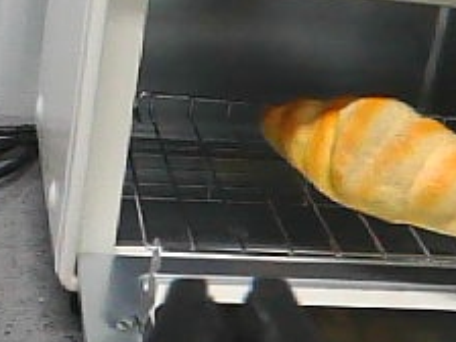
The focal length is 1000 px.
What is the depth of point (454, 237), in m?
0.535
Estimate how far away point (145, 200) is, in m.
0.579
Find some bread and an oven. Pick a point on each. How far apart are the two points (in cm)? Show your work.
Bread: at (379, 157), depth ≈ 49.0 cm
Oven: at (212, 3), depth ≈ 70.3 cm
Difference in the image plane ≈ 12.4 cm
Depth difference = 70.3 - 49.0 = 21.3 cm
Distance = √(difference in the image plane² + depth difference²) = √(12.4² + 21.3²) = 24.6 cm
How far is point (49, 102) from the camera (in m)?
0.568
